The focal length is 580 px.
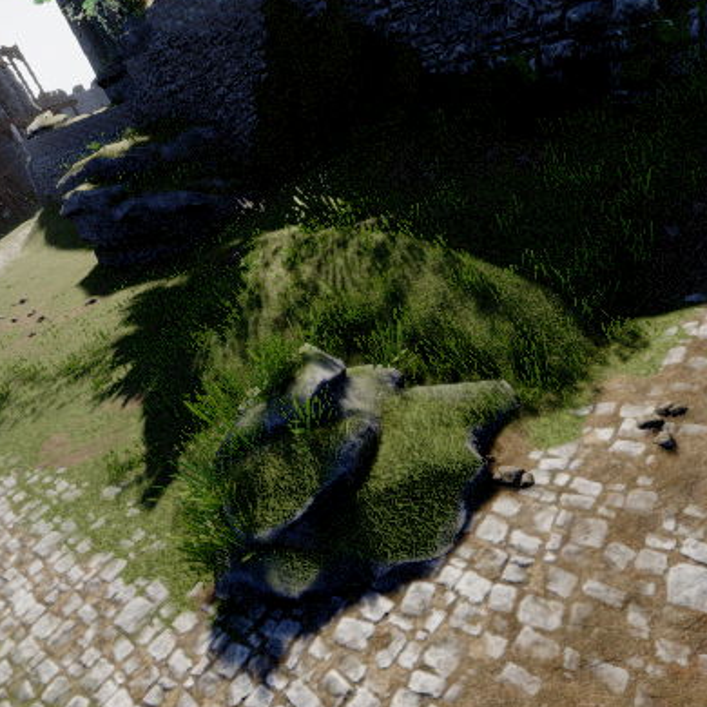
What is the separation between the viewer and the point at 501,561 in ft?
19.1

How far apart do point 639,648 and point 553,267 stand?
617cm

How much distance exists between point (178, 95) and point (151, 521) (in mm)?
18417

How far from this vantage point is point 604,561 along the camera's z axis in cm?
531

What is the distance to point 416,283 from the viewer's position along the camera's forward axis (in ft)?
34.1

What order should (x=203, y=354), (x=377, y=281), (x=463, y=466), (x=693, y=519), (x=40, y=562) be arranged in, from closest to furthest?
(x=693, y=519), (x=463, y=466), (x=40, y=562), (x=377, y=281), (x=203, y=354)

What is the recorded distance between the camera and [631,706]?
433 centimetres

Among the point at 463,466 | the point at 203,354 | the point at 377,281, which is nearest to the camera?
the point at 463,466

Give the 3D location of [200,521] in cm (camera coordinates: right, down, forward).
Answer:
(-176, 197, 687)

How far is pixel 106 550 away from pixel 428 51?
521 inches

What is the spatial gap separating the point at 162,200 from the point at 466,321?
48.2 feet

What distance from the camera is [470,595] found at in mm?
5664

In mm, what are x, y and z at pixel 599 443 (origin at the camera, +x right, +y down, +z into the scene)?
(2854, 1047, 6510)

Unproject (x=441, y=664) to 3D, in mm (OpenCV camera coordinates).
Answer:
(818, 2851, 5205)

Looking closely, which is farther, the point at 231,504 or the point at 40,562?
the point at 40,562

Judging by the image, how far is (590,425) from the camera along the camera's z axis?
22.4 ft

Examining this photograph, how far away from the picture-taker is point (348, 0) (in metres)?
15.6

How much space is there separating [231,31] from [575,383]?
669 inches

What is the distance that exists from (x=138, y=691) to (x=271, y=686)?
1.58 m

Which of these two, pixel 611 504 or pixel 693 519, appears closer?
pixel 693 519

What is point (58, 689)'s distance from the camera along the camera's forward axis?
6646 mm

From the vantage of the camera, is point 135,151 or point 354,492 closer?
point 354,492

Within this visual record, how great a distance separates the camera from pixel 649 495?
5631 millimetres
